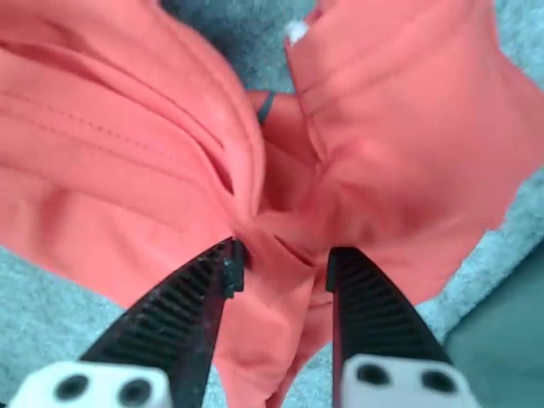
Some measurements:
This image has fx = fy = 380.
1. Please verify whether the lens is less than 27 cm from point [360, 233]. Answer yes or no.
yes
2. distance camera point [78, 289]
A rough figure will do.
19 cm
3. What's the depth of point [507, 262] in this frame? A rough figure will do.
16 cm
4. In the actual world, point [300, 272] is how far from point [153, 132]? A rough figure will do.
7 cm
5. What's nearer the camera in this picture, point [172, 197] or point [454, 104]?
point [454, 104]
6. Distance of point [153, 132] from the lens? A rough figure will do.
13 cm
